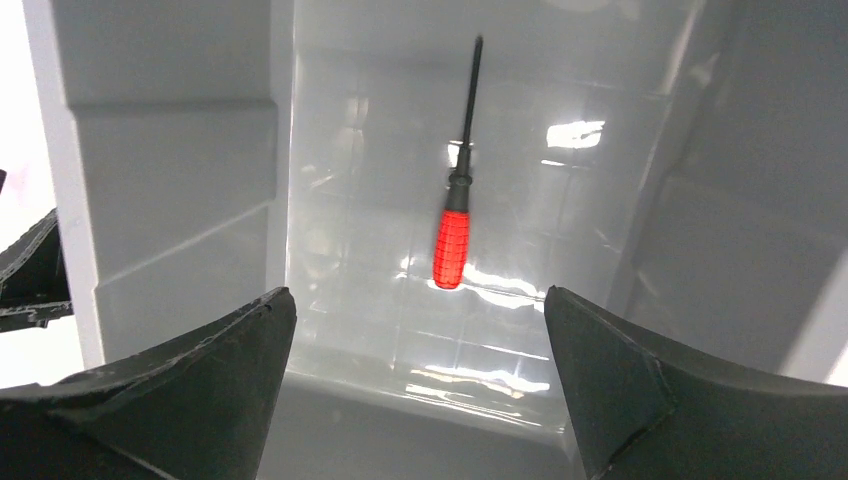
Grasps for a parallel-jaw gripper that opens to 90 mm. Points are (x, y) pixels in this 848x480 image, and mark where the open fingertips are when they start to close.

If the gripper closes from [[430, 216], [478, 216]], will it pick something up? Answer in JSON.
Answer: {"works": true}

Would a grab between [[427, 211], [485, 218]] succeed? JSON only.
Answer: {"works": true}

